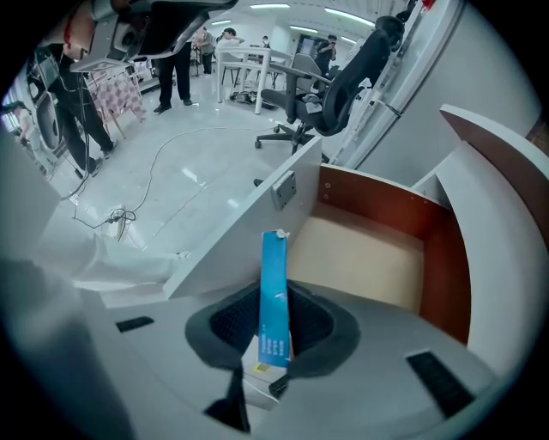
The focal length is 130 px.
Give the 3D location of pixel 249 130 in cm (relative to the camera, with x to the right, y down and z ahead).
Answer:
(-23.8, -86.7, 113.3)

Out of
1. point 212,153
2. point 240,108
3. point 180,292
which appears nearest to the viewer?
point 180,292

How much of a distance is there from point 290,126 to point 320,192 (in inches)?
55.79

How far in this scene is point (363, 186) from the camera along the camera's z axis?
210mm

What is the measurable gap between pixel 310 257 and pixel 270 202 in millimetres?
142

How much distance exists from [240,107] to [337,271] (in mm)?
2008

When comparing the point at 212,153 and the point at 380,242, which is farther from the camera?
the point at 212,153

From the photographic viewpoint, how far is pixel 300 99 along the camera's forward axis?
0.59 meters

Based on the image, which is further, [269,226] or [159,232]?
[159,232]

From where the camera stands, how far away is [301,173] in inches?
7.07

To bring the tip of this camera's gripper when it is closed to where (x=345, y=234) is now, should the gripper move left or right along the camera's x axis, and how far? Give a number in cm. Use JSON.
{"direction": "right", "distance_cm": 15.2}

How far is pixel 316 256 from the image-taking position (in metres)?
0.22

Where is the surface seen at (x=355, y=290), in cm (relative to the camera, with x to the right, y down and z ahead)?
(13.5, 12.0, 17.4)

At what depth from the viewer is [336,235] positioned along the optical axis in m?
0.24

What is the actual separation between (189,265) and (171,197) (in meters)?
0.83

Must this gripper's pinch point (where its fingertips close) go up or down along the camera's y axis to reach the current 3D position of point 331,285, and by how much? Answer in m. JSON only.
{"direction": "down", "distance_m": 0.059}

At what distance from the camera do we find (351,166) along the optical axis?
53.0 centimetres

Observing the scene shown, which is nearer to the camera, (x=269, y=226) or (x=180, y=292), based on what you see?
(x=180, y=292)

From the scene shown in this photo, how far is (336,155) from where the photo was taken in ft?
3.20

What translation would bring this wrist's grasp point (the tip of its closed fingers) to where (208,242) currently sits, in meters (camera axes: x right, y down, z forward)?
(-0.045, -0.033, -0.009)

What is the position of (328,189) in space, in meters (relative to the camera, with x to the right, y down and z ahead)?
(0.121, -0.061, 0.264)

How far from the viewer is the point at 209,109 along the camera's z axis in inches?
49.57

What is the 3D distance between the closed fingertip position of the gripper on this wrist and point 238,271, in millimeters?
40

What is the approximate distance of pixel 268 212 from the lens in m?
0.14

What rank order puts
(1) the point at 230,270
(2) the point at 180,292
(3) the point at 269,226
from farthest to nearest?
(3) the point at 269,226 → (1) the point at 230,270 → (2) the point at 180,292

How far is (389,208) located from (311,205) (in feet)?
0.52

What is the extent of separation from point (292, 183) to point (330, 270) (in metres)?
0.16
